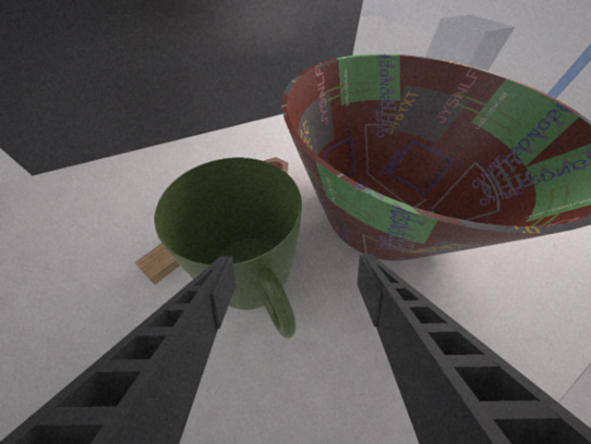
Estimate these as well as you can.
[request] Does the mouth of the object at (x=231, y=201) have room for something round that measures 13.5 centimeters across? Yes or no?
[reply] no
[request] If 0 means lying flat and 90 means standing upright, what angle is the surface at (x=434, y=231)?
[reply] 68°
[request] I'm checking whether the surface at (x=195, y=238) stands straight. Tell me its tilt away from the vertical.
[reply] 5°
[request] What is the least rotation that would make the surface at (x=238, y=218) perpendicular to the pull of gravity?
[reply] 84°
